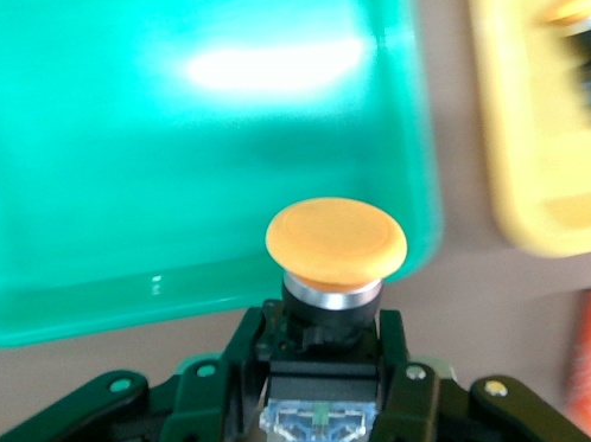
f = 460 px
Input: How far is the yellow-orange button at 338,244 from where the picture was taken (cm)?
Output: approx. 13.1 centimetres
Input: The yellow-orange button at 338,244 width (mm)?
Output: approx. 41 millimetres
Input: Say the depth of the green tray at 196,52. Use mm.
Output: approx. 242 millimetres
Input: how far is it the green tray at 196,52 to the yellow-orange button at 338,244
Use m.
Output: approx. 0.160 metres
